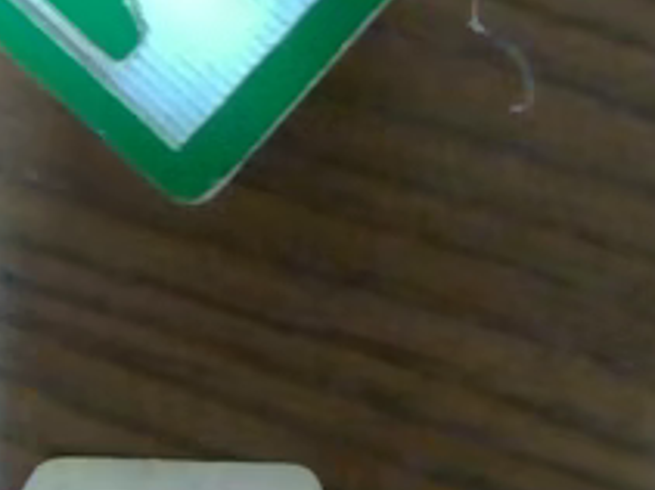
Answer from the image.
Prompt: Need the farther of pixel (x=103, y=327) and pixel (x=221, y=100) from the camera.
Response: It would be pixel (x=103, y=327).

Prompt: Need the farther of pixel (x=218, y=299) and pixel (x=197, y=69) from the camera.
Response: It would be pixel (x=218, y=299).

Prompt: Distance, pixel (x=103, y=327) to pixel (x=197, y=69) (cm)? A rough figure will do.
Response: Best guess: 4 cm.

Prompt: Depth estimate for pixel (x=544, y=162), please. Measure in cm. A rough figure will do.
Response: I'd say 11 cm.

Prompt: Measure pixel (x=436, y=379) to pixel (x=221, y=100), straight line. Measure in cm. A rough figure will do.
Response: About 5 cm, straight-line.

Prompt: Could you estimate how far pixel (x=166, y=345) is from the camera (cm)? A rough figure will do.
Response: It's 10 cm away.

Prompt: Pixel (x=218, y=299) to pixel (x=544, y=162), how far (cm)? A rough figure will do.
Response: Approximately 4 cm.

